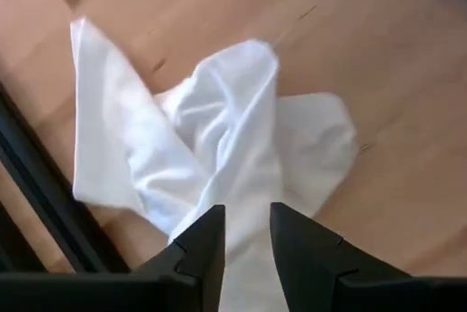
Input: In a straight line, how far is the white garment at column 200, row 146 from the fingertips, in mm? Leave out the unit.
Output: 69
